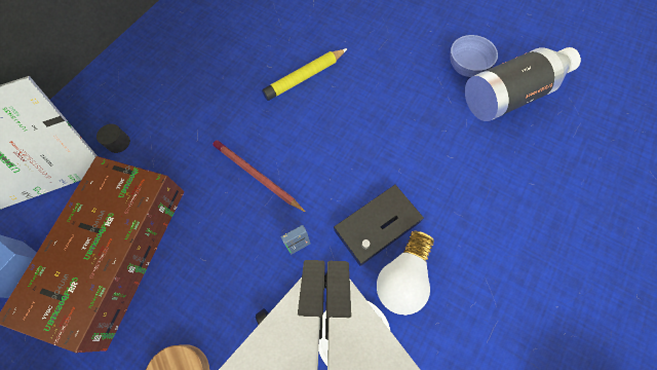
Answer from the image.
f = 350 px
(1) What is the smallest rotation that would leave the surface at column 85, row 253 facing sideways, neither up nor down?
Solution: 90 degrees
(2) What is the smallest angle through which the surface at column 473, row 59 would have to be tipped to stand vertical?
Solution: 90 degrees
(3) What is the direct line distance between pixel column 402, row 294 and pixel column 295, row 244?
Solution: 4.7 in
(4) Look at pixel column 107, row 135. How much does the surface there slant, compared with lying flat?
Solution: 0 degrees
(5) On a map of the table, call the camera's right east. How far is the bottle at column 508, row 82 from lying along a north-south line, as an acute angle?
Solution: 68 degrees
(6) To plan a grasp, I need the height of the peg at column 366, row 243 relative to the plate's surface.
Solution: 0.3 in
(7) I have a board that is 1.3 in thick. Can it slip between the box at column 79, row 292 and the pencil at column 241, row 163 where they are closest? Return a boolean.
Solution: True
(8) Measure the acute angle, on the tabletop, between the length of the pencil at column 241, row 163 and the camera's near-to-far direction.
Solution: 47 degrees
